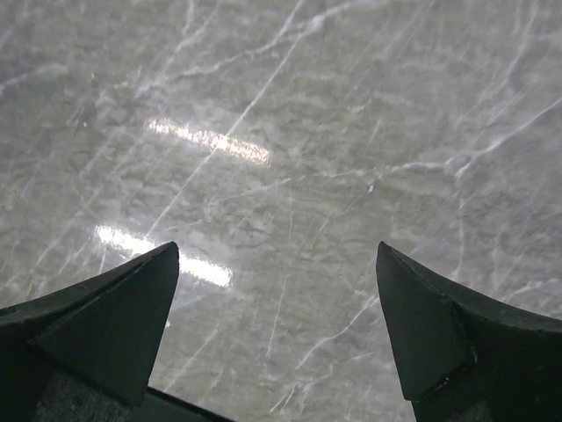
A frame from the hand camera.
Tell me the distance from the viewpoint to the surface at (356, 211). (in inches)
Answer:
14.0 in
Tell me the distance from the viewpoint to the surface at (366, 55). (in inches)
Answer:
14.1 in
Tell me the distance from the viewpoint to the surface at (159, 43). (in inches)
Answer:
15.1 in
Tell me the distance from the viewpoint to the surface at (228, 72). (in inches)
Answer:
14.7 in
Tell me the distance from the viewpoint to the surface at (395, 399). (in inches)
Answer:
13.7 in
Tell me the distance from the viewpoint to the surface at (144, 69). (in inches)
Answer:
15.2 in
